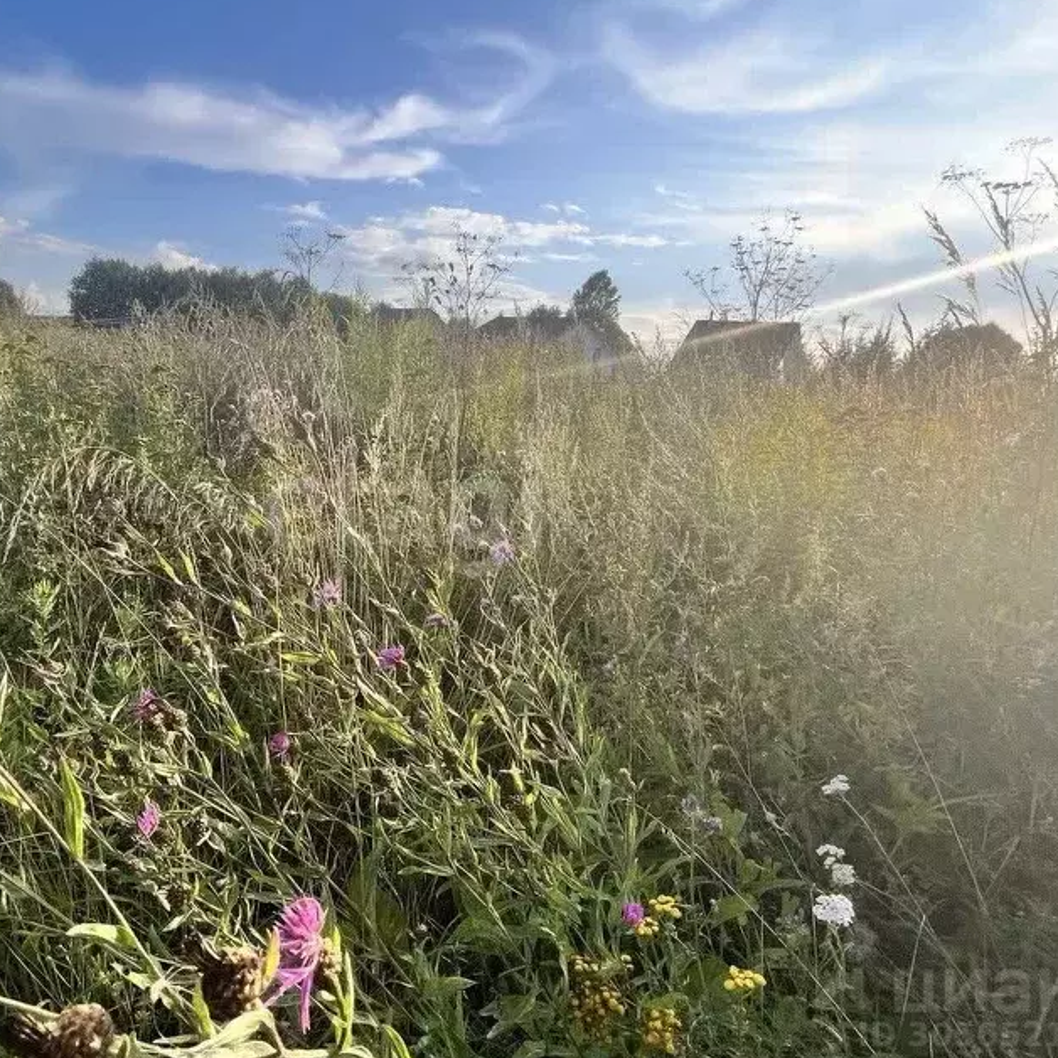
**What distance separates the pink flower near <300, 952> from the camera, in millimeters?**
318

